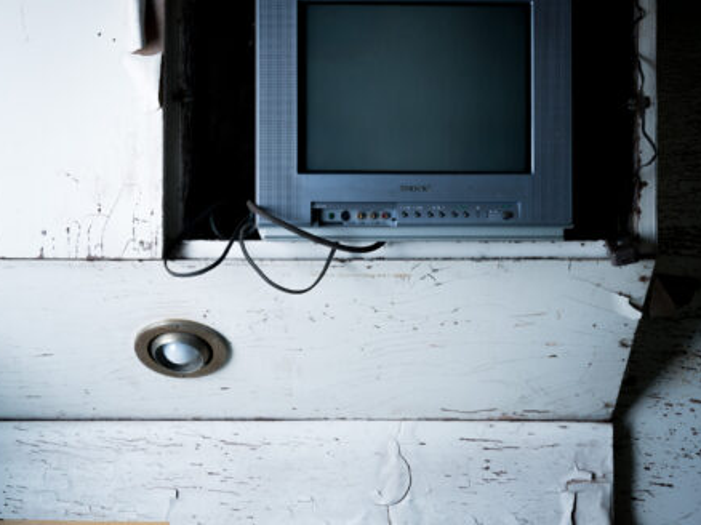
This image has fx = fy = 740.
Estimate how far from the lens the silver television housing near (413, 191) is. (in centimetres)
83.1 centimetres

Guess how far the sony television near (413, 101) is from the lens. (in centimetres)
83.6 centimetres

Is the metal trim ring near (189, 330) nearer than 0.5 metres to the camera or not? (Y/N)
N

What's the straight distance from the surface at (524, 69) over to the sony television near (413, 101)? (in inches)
5.2 inches

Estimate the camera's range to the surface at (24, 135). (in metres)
0.854 metres

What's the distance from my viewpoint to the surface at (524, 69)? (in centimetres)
84.6 centimetres

